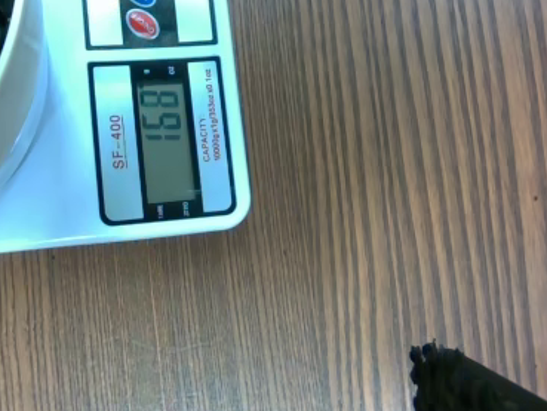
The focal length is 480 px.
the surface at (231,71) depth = 20.8 cm.
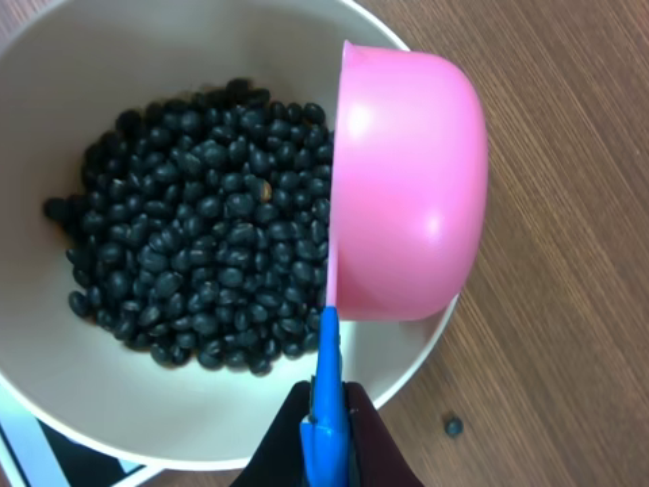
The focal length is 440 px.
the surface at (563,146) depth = 27.6 cm.
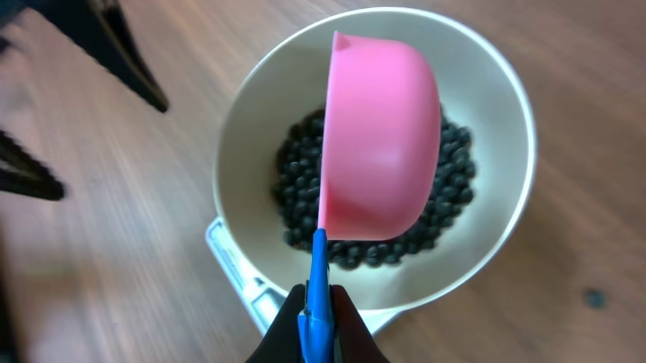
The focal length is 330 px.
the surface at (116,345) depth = 31.5 cm.
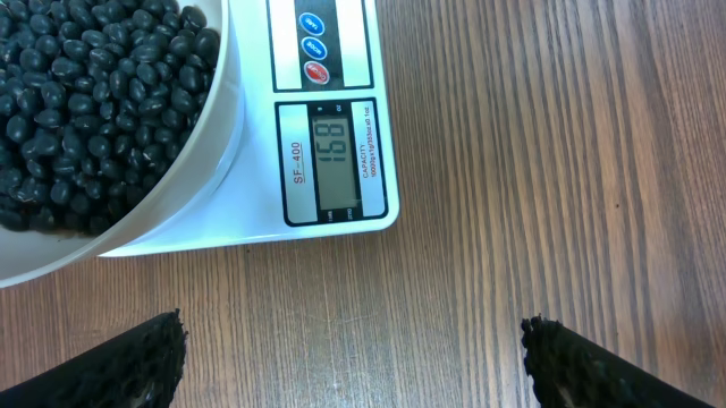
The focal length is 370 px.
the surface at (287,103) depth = 20.1 cm.
